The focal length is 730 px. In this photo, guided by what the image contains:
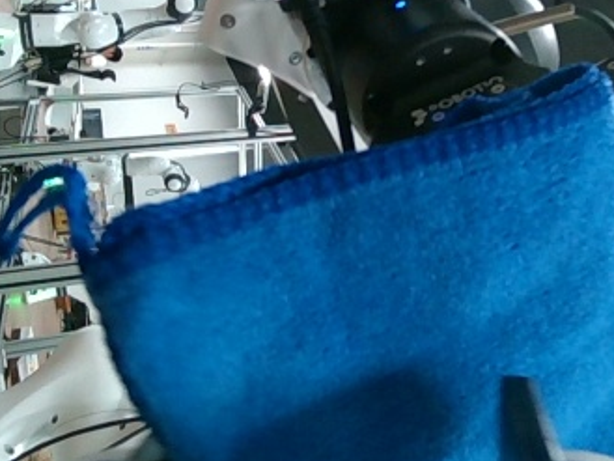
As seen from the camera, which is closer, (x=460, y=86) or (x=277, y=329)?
(x=277, y=329)

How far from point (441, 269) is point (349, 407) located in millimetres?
29

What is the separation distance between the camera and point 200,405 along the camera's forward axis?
12.1 cm

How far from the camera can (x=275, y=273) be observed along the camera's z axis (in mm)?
121

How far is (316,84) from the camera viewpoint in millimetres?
288

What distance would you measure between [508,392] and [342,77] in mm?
148

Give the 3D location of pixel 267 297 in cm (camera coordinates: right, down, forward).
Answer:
(-0.6, 1.1, 12.1)

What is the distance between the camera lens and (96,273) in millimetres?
111

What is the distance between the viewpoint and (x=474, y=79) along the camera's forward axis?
9.72 inches

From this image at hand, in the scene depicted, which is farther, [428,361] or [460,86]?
[460,86]

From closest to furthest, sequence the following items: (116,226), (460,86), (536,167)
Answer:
1. (116,226)
2. (536,167)
3. (460,86)

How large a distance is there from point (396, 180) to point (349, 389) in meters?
0.038

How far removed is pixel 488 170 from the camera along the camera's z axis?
13.2 centimetres

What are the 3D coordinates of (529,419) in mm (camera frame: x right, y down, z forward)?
(41, 35, 133)

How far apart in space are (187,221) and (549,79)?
0.085 metres

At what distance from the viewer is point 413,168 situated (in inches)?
4.97

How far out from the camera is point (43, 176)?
0.175 metres

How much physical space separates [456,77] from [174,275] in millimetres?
162

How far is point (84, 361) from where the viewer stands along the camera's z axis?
89.9cm

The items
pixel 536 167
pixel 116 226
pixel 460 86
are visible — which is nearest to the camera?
pixel 116 226

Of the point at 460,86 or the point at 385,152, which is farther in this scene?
the point at 460,86

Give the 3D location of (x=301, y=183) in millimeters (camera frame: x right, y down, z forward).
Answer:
(-1, -8, 120)

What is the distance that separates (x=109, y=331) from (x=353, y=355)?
0.136ft
